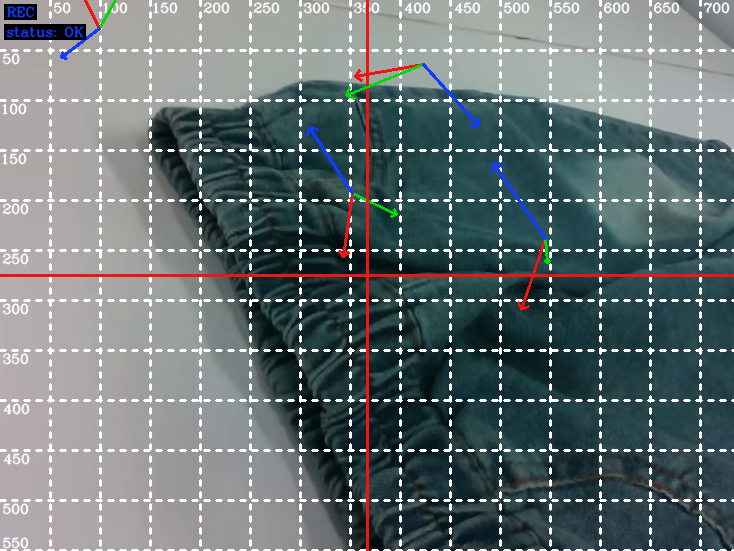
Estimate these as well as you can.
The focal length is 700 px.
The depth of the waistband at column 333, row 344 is 0.216 m.
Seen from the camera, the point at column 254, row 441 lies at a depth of 0.207 m.
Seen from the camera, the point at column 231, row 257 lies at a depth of 0.239 m.
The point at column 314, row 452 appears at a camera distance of 0.209 m.
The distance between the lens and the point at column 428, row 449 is 0.210 m.
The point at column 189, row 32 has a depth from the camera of 0.360 m.
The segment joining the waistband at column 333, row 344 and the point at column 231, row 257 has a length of 0.051 m.
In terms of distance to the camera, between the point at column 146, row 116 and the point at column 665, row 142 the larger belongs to the point at column 665, row 142.
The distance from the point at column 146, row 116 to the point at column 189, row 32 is 0.087 m.
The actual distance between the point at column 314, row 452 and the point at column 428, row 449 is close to 0.034 m.
